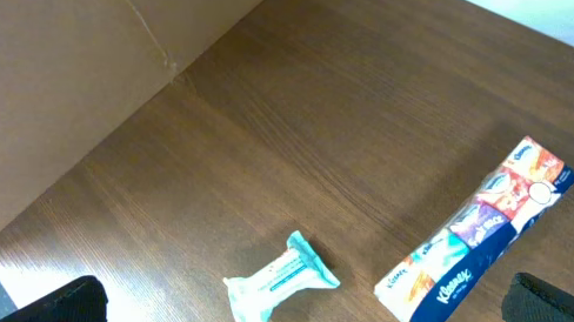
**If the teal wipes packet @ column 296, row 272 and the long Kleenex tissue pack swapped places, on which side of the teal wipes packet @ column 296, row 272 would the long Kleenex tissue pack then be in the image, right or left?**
left

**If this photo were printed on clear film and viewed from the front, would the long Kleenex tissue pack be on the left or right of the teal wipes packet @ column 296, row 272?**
right

